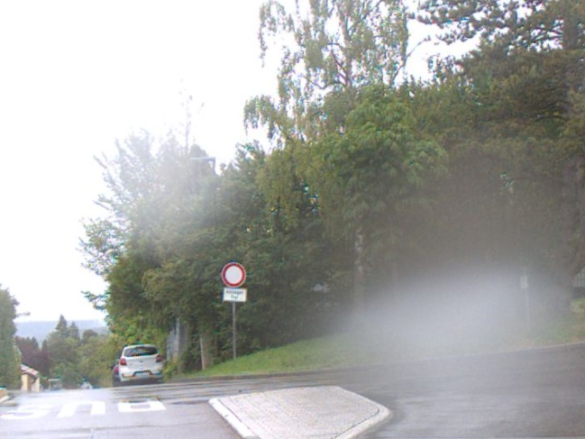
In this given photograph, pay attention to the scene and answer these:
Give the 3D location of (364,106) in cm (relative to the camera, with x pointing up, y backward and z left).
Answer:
(239, -3261, -160)

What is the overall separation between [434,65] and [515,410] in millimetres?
23405

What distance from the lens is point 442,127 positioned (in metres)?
37.6

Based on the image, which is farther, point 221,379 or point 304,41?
point 304,41

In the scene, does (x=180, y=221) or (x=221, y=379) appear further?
(x=180, y=221)

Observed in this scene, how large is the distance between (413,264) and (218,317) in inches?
222

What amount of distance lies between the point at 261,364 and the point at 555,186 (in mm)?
11136

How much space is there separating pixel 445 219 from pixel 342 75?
15.6 ft

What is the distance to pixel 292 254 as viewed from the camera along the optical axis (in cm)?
3954

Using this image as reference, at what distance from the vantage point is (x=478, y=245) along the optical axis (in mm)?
41842

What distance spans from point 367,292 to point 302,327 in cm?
380

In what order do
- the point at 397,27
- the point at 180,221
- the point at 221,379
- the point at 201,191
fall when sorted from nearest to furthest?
1. the point at 221,379
2. the point at 397,27
3. the point at 180,221
4. the point at 201,191

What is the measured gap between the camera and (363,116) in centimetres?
3291

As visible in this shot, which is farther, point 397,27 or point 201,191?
point 201,191

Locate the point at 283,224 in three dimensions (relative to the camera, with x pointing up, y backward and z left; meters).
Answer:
(-0.15, -41.40, 0.26)

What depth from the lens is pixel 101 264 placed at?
2501 inches

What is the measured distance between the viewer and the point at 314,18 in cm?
3844

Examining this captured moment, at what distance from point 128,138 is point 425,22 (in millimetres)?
28973

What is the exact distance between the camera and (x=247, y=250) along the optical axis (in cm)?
3903

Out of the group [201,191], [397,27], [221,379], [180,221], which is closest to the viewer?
[221,379]

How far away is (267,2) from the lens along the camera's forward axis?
37189mm

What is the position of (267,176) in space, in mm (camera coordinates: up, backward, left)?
(1035, -36969, 652)

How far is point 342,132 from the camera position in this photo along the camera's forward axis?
36767mm
